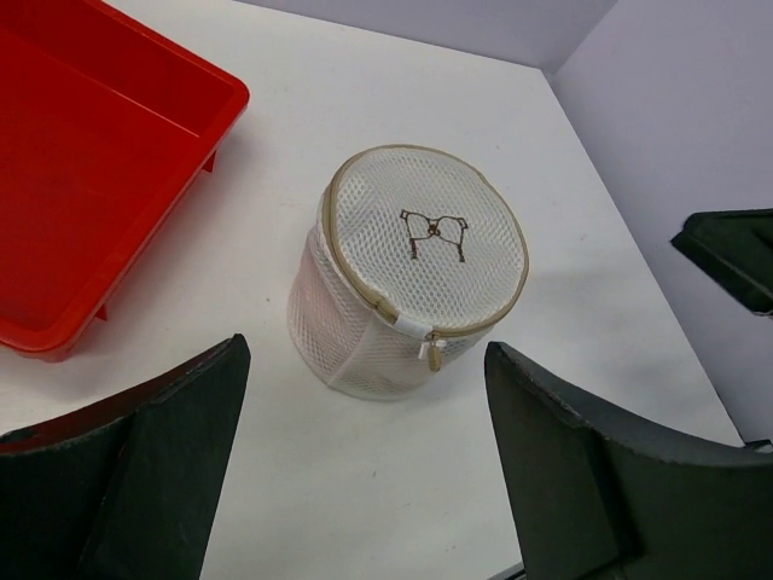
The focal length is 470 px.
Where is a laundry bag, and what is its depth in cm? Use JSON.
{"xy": [414, 262], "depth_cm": 33.0}
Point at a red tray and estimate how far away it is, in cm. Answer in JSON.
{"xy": [114, 115], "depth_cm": 44.2}
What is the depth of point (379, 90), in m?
0.64
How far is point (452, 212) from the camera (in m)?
0.36
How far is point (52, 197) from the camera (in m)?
0.39
